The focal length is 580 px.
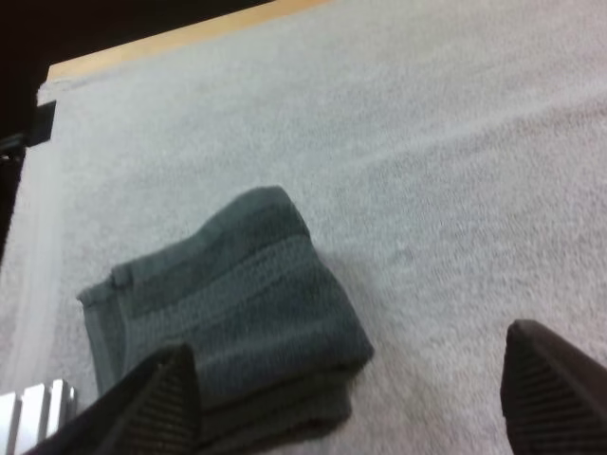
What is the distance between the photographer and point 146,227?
45.7 centimetres

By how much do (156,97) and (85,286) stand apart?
0.24 metres

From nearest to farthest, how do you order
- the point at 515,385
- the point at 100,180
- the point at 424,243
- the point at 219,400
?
the point at 515,385 < the point at 219,400 < the point at 424,243 < the point at 100,180

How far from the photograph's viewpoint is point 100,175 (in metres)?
0.52

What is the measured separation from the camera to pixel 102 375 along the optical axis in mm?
348

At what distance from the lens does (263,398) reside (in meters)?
0.30

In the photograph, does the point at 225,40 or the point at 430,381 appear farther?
the point at 225,40

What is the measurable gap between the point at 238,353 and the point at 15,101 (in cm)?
48.0

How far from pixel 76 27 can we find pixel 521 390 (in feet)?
2.50

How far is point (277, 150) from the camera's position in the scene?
1.620 feet

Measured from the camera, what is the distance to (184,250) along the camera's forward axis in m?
0.37

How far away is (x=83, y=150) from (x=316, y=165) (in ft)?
0.76

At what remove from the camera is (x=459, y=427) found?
0.31m

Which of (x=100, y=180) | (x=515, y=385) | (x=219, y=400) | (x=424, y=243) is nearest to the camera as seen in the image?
(x=515, y=385)

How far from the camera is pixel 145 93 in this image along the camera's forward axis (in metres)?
0.60

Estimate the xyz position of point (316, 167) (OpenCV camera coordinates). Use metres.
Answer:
(0.002, -0.057, 0.470)

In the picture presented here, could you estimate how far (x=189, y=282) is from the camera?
0.36 meters

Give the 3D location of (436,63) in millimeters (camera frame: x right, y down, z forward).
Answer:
(112, -160, 533)

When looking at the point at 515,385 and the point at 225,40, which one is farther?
the point at 225,40

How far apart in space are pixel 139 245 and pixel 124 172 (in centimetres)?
9.7

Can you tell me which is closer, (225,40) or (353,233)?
(353,233)

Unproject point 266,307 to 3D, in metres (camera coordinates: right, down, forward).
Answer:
(-0.027, 0.040, 0.328)

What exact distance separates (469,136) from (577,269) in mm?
146
